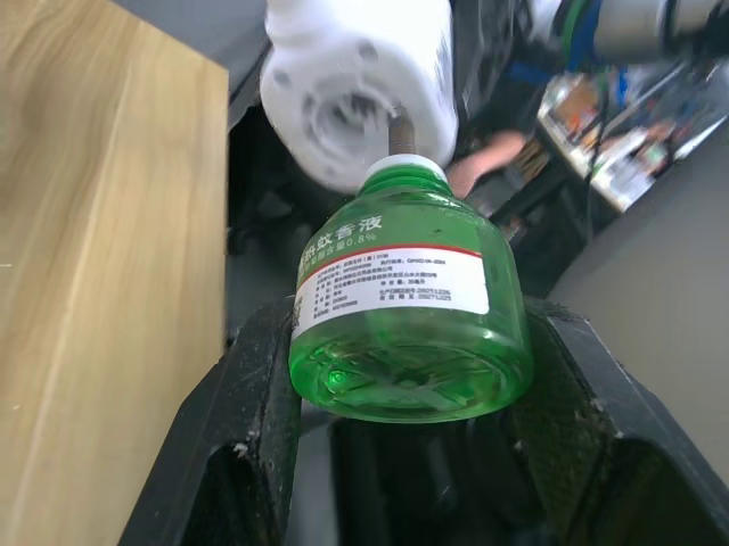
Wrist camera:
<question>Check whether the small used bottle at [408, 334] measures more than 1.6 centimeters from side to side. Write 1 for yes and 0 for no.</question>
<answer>1</answer>
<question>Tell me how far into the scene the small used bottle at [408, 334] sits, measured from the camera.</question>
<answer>Roughly 6.3 centimeters</answer>
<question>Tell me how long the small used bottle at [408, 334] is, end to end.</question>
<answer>Roughly 5.4 centimeters</answer>
